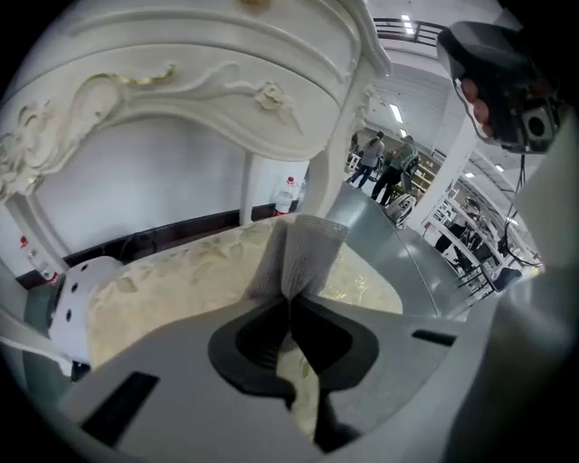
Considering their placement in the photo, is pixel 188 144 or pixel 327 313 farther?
pixel 188 144

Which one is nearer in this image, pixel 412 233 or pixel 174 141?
pixel 174 141

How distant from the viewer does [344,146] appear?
236 mm

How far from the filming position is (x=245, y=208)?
62.5cm

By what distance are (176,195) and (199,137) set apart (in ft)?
0.793

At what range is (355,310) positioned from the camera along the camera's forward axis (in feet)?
0.236

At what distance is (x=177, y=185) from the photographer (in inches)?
17.02

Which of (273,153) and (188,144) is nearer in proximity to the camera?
(273,153)

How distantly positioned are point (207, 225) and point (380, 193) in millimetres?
3126

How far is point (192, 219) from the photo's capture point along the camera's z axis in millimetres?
545

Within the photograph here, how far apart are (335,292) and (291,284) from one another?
6.7 cm

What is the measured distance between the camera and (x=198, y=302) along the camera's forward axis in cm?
9.4

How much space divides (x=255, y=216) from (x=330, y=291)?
2.334 ft

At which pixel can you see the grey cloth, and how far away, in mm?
(303, 254), 100 mm

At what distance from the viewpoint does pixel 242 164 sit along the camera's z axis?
546mm

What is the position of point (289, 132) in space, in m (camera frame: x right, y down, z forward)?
(0.001, -0.107, 0.133)

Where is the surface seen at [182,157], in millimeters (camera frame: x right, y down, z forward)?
(-386, -259, 387)

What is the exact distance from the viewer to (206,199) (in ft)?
1.786
